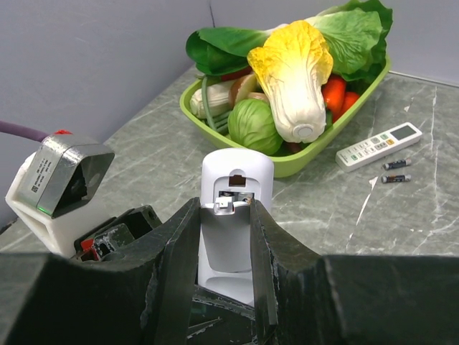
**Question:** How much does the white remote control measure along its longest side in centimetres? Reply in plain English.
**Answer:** around 15.4 centimetres

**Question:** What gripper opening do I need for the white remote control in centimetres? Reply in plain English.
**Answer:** Best guess: 3.8 centimetres.

